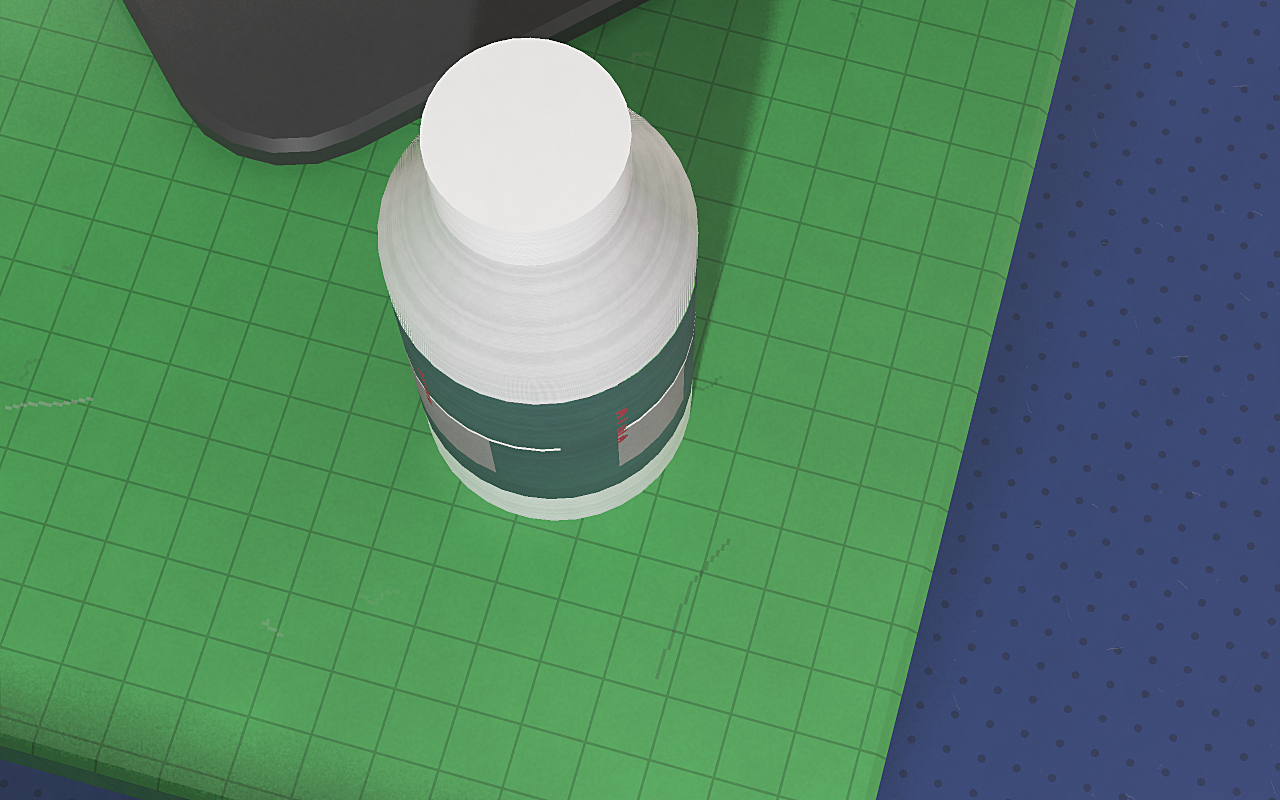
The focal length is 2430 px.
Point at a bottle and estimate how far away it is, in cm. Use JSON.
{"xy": [544, 281], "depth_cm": 35.6}
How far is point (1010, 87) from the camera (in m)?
0.474
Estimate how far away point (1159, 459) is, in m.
1.183
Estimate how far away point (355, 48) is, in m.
0.466
